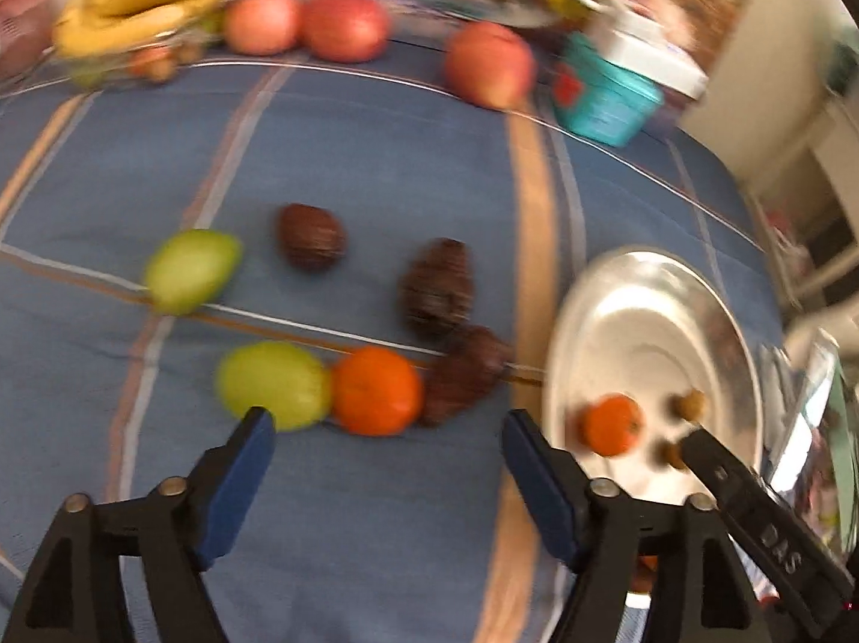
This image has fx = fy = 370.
Input: Planning a pinch grasp: is the dark wrinkled date near [466, 373] narrower than the 1cm finger gap?
Output: no
Input: Let me know the length of the dark wrinkled date near [466, 373]. In centimetres, please.
Output: 5.1cm
Input: The dark wrinkled date near [466, 373] — depth? In centimetres, please.
Output: 15.9cm
Input: Now find how far the dark wrinkled date near [466, 373] is from the green fruit near [275, 391]. In centimetres, please.
Output: 8.2cm
Input: Would you say the tangerine near [376, 398] is wider than 8cm?
Output: no
Input: Guess how far the blue checked cloth near [354, 538] is from the lens. In centimetres, please.
Output: 14.7cm
